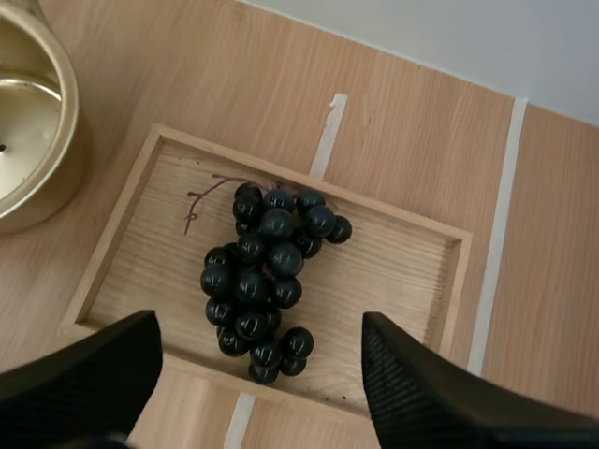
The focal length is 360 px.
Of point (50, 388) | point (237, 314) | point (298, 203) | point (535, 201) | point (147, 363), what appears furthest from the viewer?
point (535, 201)

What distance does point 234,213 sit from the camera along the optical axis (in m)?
0.25

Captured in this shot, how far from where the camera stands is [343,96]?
12.69 inches

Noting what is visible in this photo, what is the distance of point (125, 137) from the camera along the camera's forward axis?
29.3 cm

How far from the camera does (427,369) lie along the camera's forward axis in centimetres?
7.5

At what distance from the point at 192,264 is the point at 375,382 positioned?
0.654ft

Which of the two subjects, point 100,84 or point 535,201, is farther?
point 535,201

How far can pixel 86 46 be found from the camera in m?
0.31

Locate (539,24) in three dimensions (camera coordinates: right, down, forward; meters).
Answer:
(0.176, -0.151, 0.266)

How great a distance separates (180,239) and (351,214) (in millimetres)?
134

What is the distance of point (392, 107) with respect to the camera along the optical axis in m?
0.33

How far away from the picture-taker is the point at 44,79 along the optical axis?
0.29 metres

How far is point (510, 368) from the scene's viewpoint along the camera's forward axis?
0.945ft

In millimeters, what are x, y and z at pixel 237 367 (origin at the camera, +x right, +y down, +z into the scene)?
(-46, 100, 259)

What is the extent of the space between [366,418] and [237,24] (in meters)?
0.34

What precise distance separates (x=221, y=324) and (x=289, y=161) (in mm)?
146

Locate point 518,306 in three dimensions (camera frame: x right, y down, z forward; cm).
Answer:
(18.0, 6.5, 30.0)

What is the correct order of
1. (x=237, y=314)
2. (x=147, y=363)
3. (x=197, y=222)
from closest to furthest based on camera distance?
(x=147, y=363)
(x=237, y=314)
(x=197, y=222)

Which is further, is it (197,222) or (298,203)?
(197,222)

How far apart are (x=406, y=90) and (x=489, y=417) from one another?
32.4 centimetres

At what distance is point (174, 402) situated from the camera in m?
0.26

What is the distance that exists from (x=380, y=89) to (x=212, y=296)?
0.772ft
